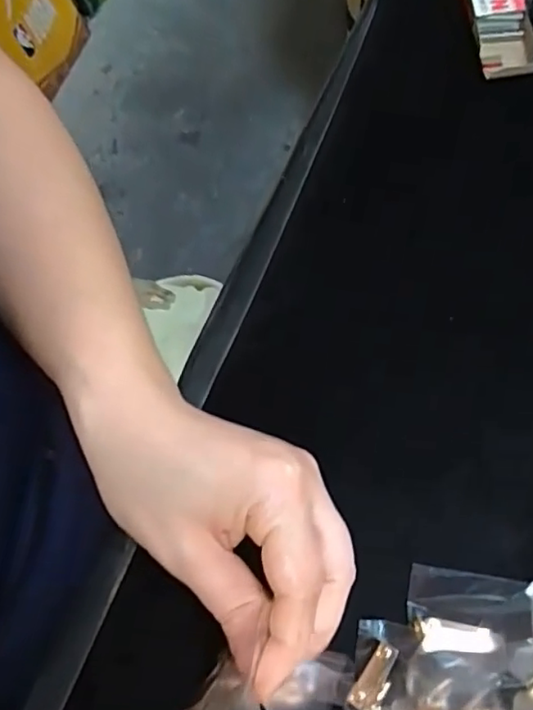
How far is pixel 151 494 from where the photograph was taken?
22.2 centimetres

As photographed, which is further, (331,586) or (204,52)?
(204,52)

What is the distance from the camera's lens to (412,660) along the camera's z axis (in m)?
0.245

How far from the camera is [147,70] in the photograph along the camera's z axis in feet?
4.225

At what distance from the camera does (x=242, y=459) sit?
218 millimetres

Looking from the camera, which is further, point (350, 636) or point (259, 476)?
point (350, 636)

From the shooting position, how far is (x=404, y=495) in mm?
299

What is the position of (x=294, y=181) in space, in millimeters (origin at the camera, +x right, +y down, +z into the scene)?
(19, -90, 333)

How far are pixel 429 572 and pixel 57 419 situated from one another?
21.4 centimetres

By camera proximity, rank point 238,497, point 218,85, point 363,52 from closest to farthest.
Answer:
point 238,497
point 363,52
point 218,85

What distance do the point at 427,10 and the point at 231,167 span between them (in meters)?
0.884

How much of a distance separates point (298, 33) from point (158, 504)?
45.94 inches

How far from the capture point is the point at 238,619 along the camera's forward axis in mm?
224

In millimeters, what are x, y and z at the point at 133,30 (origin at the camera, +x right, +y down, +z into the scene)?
(-247, -636, 1340)

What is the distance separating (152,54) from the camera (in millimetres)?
1309

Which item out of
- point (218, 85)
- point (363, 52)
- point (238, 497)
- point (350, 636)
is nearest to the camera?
point (238, 497)

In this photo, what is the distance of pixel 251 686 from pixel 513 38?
1.169ft

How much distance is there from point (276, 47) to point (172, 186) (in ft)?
1.098

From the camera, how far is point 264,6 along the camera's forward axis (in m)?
1.302

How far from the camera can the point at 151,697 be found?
276 mm

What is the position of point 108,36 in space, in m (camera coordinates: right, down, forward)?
(-0.292, -0.616, 1.329)

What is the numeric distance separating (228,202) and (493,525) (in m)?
1.026
